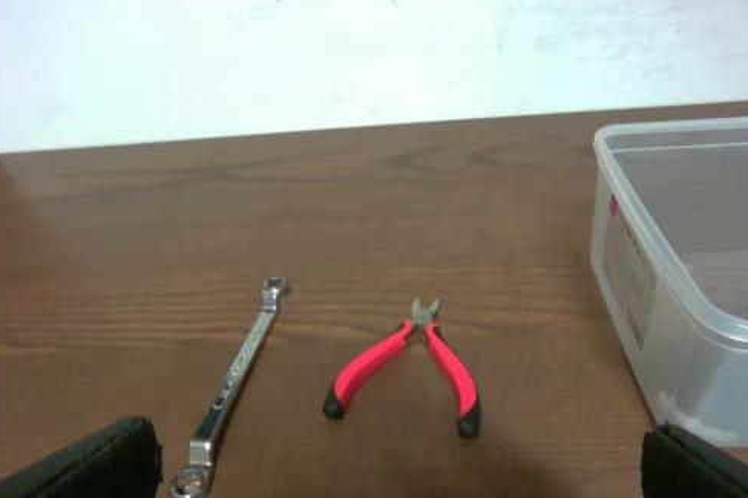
the wrench located at (192,483) lateral side vs the fingertips	left
end effector lateral offset to the red pliers located at (420,327) (millimetres; count left as positive)	-13
the red pliers located at (420,327) approach depth from the fingertips (millimetres)	208
fingers to the wrench located at (192,483) forward along the gripper's axis (millimetres)	110
